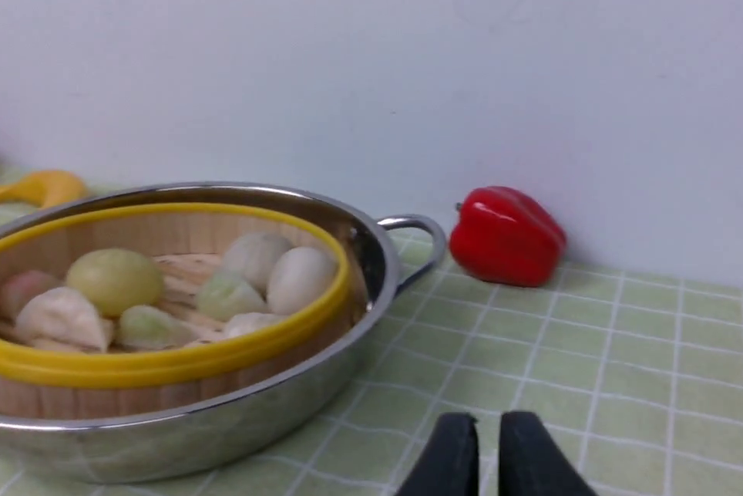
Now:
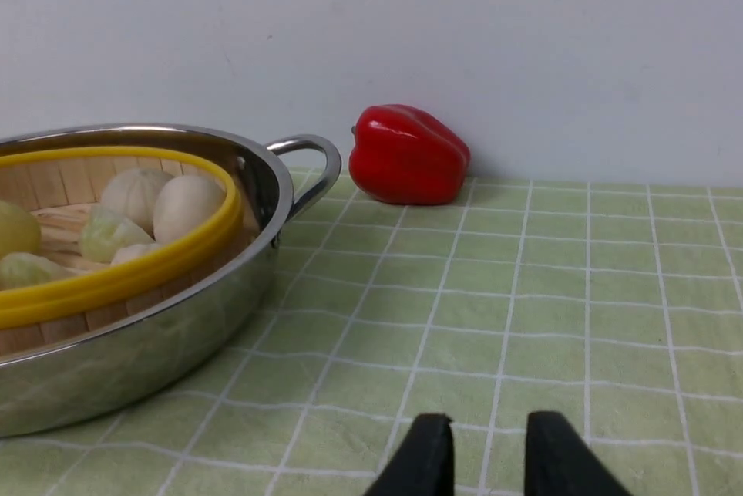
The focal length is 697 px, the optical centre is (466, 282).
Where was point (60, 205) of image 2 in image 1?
[181, 253]
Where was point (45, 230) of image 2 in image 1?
[166, 279]
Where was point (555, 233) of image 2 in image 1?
[644, 331]
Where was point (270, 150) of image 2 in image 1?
[381, 225]
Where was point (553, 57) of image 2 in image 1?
[659, 156]
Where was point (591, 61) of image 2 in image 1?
[698, 164]
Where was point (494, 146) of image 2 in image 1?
[590, 233]
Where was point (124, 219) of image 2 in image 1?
[242, 282]
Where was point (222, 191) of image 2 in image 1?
[335, 264]
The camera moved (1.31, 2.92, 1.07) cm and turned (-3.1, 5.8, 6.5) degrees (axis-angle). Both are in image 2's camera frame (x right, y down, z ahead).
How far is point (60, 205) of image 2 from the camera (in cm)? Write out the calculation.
Match in image 1: (181, 253)
Lens distortion: small
Corrected for the turn = (181, 253) rotated by (3.1, -5.8, -6.5) degrees = (90, 251)
Parallax in y = 251 − 205 = 46 px
Pixels from centre = 251 − 282 = -31 px
Depth = (focal length × move down − pixels from centre × move ahead) ÷ parallax = (697 × 2.92 − (-31) × 1.07) ÷ 46 = (2035.24 − (-33.17)) ÷ 46 = 2068.41 ÷ 46 = 45.0 cm
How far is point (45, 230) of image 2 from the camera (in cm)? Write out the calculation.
Match in image 1: (166, 279)
Lens distortion: small
Corrected for the turn = (166, 279) rotated by (3.1, -5.8, -6.5) degrees = (78, 280)
Parallax in y = 280 − 230 = 50 px
Pixels from centre = 280 − 282 = -2 px
Depth = (focal length × move down − pixels from centre × move ahead) ÷ parallax = (697 × 2.92 − (-2) × 1.07) ÷ 50 = (2035.24 − (-2.14)) ÷ 50 = 2037.38 ÷ 50 = 40.7 cm
